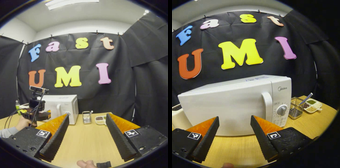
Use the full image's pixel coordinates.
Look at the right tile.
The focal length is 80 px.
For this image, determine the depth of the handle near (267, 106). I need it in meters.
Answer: Approx. 0.181 m.
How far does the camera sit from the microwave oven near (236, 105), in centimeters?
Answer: Approx. 18.4 cm.
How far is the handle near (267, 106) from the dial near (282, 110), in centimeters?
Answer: Approx. 7.8 cm.
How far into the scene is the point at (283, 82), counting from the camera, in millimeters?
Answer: Approx. 204 mm.
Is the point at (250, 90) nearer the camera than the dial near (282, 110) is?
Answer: Yes.
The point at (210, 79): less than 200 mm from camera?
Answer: No.
